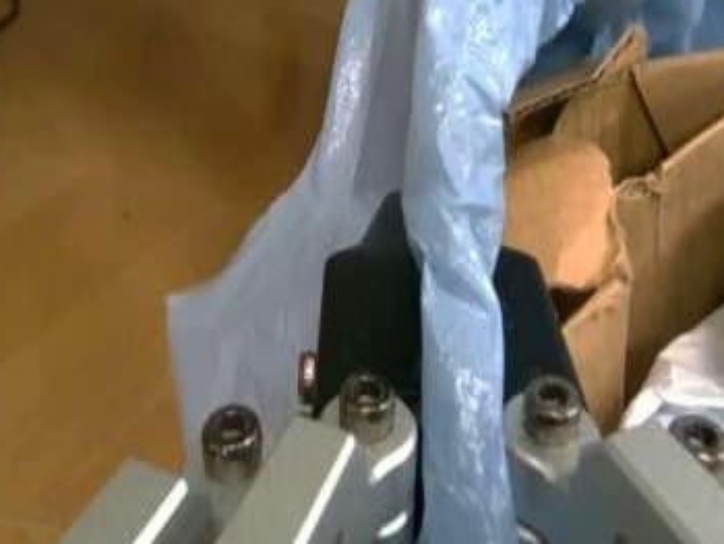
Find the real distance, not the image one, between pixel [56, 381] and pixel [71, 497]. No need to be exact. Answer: 5 in
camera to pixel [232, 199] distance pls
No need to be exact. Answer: 43 in
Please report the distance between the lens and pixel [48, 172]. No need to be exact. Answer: 38 in
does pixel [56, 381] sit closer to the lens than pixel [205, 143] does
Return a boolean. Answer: true
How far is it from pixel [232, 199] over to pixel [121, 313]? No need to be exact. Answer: 9 in
